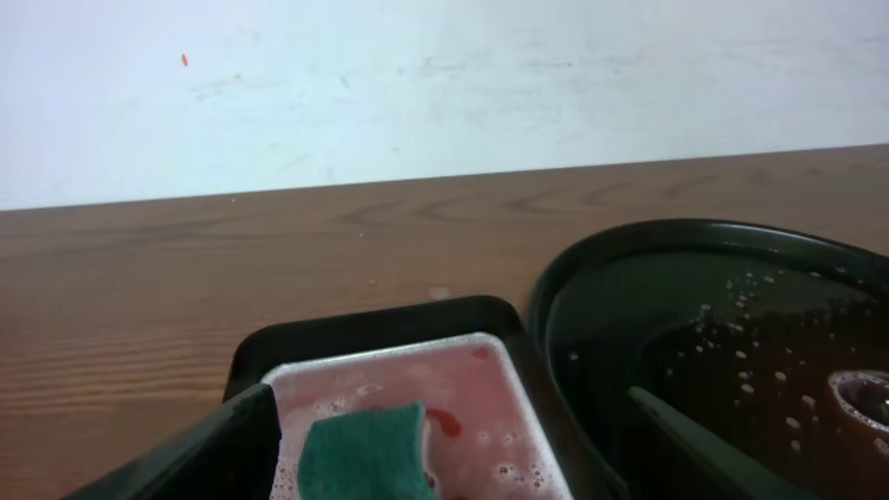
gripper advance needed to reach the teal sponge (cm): 9.4
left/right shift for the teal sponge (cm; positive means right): -4.3
